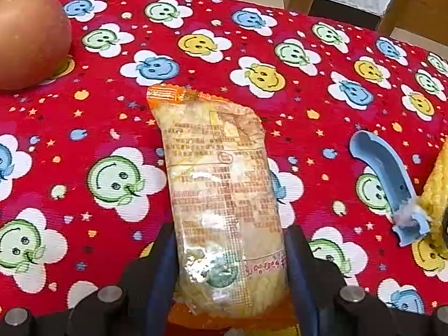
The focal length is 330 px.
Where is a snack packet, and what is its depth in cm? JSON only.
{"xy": [232, 278], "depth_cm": 10.0}
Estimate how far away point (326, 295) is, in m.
0.079
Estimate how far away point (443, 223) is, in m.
0.150
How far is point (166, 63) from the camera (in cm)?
21.2
